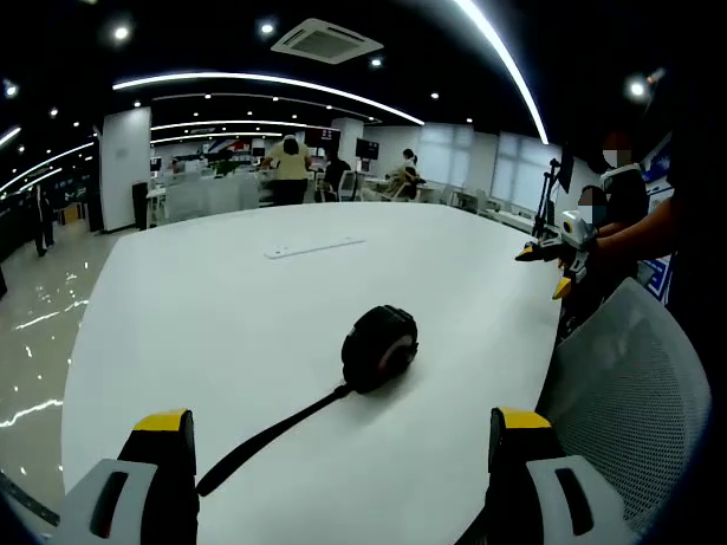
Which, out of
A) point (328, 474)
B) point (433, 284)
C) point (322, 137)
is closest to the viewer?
point (328, 474)

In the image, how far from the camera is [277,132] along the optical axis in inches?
240.83

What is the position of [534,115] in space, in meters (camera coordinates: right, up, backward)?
(2.607, 2.446, -2.581)

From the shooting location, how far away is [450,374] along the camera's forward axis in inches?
11.52

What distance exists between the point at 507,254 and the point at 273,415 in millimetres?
982

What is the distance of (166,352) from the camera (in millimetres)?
245

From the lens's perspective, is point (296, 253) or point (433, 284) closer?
point (433, 284)

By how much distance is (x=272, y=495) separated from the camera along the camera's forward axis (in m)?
0.132

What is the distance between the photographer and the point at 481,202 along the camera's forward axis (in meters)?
4.305

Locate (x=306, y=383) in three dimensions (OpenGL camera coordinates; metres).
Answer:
(-0.063, -0.123, -0.256)

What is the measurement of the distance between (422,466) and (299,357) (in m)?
0.192

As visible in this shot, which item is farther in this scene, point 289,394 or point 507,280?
point 507,280

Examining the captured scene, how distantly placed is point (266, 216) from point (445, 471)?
99.6cm

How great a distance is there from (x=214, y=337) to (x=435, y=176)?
6.971m

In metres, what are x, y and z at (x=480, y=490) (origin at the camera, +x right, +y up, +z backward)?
(0.112, -0.196, -0.146)

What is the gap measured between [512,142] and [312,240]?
6.250m

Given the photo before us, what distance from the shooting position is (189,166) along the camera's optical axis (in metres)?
4.613

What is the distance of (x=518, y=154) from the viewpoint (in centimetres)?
462.0

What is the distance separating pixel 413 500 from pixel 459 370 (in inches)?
7.42

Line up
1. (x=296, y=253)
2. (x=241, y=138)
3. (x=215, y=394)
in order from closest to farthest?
1. (x=215, y=394)
2. (x=296, y=253)
3. (x=241, y=138)

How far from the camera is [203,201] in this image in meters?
0.946

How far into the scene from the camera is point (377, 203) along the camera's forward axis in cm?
150.8

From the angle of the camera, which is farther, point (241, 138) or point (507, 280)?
point (241, 138)
